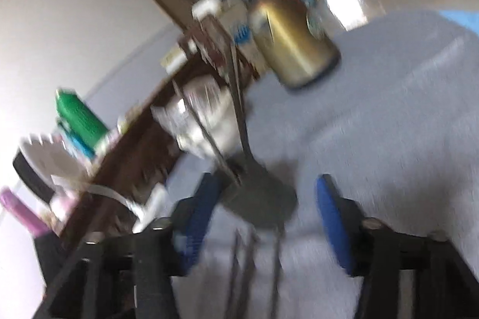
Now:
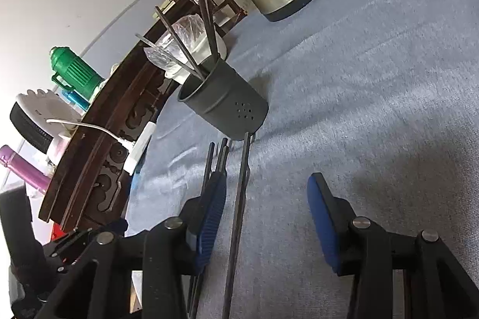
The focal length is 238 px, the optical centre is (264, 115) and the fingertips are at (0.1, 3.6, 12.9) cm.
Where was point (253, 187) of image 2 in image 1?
[287, 287]
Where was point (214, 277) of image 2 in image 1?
out of view
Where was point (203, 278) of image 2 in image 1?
out of view
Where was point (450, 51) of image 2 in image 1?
out of view
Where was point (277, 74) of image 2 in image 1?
[305, 162]
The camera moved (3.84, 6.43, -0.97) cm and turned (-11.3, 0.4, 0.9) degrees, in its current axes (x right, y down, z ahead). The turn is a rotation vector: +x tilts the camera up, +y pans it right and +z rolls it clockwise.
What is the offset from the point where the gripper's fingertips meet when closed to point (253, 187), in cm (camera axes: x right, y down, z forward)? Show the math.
Same point in image 1: (287, 287)
Lens distortion: too large to triangulate
Estimated depth ~ 25.9 cm
Right of the camera ~ -1.2 cm
Down from the camera ~ 8.1 cm
From the fingertips = (right, down, depth) - fingertips = (-1.2, 8.1, 25.9) - (0.1, 3.6, 12.9) = (-1.3, 4.5, 13.0) cm
Is that point where the fingertips would close? no
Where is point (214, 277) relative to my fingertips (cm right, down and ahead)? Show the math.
Same point in image 1: out of view, so can't triangulate
Estimated depth ~ 21.0 cm
Right of the camera ~ -5.4 cm
Down from the camera ~ 17.6 cm
From the fingertips = (right, down, depth) - fingertips = (-5.4, 17.6, 21.0) - (0.1, 3.6, 12.9) = (-5.5, 14.0, 8.1) cm
Is that point where the fingertips would close? no
